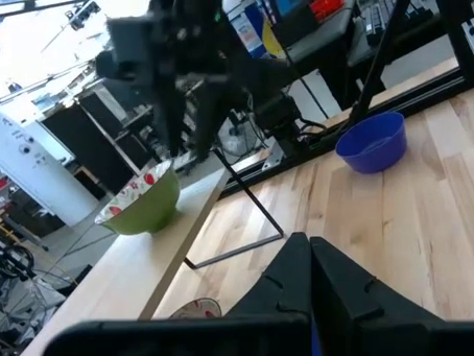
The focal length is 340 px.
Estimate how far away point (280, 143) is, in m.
0.719
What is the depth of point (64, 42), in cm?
409.3
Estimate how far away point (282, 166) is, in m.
0.728
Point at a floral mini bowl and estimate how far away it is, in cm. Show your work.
Position in the image: (138, 213)
Endpoints: (118, 232), (176, 175)
Size in pixels = sqrt((176 - 118)**2 + (232 - 175)**2) = 81 px
Physical size ~ 9.7 cm
Distance from the camera = focal length * physical size / size in pixels = 340 * 9.7 / 81 = 40.7 cm
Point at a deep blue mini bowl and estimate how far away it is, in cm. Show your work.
Position in the image: (375, 158)
Endpoints: (344, 159), (404, 129)
Size in pixels = sqrt((404 - 344)**2 + (159 - 129)**2) = 67 px
Physical size ~ 9.8 cm
Distance from the camera = focal length * physical size / size in pixels = 340 * 9.8 / 67 = 49.7 cm
